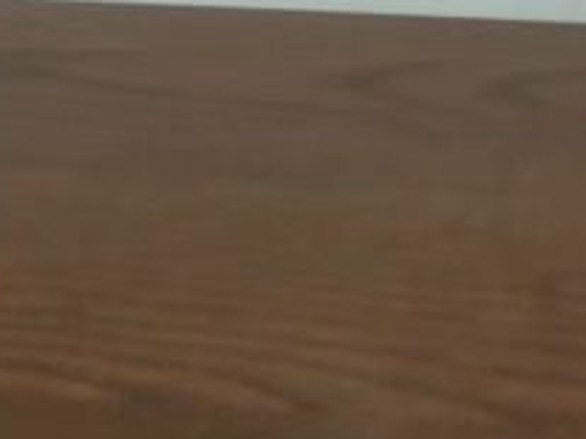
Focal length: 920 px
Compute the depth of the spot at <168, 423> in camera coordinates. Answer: Measured from the camera, the spot at <168, 423> is 32.2 cm away.
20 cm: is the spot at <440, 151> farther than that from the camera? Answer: Yes.
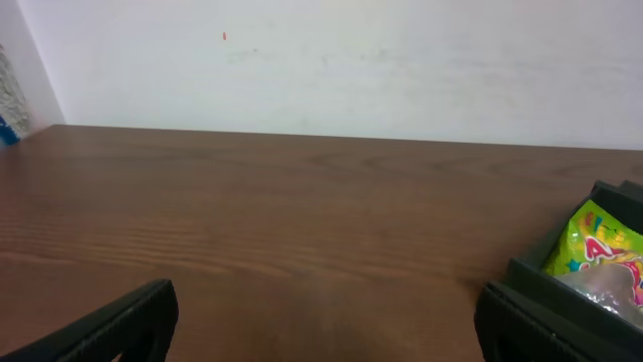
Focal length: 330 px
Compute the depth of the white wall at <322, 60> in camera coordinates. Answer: Measured from the camera, the white wall at <322, 60> is 54.2 cm away.
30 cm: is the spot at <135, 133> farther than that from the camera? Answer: Yes.
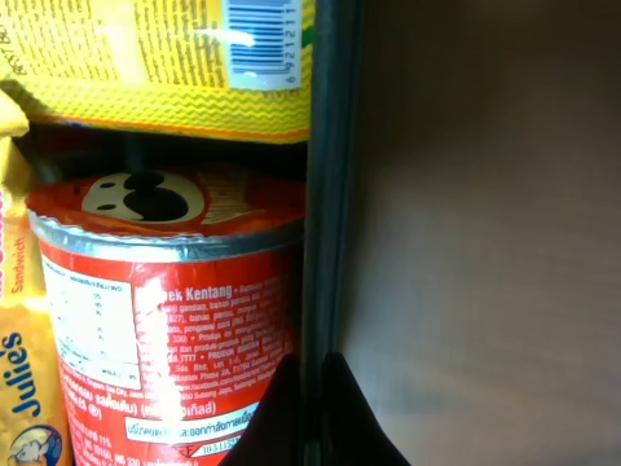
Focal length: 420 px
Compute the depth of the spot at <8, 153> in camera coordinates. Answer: Measured from the camera, the spot at <8, 153> is 10.9 cm away.
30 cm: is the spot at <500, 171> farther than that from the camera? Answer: No.
